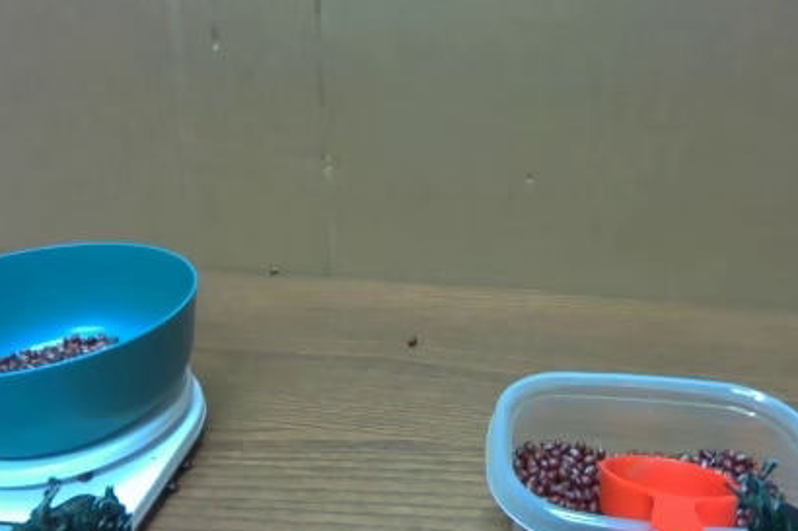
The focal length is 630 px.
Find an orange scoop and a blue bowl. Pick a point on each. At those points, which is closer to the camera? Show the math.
Orange scoop: at (668, 498), depth ~ 26.5 cm
Blue bowl: at (14, 300), depth ~ 40.8 cm
Compare the depths: 26.5 < 40.8
Answer: orange scoop
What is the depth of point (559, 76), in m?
0.546
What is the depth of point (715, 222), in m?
0.583
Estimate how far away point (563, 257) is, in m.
0.614
